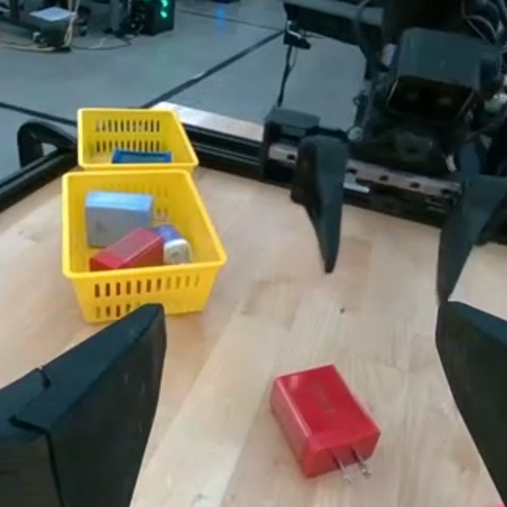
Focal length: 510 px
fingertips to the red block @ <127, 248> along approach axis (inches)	10
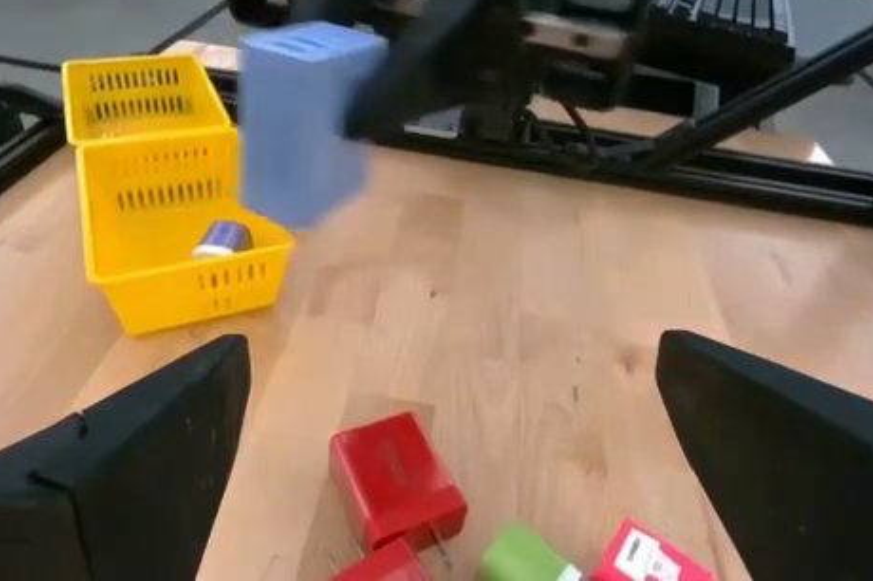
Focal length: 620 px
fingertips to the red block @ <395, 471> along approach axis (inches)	5
